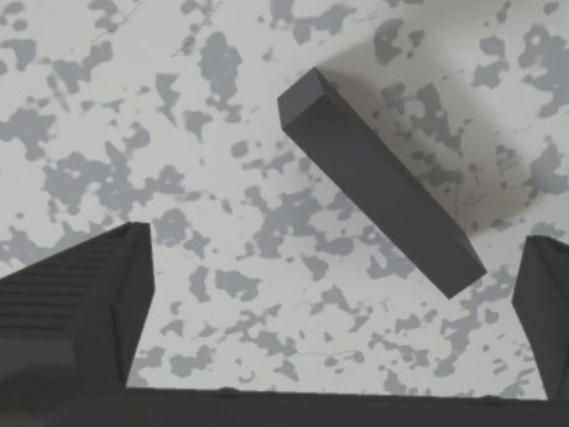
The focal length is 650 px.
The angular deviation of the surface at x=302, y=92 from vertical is 0°.
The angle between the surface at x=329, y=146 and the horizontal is 0°.
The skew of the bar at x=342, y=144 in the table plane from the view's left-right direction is 48°.
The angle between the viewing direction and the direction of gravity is 30°.
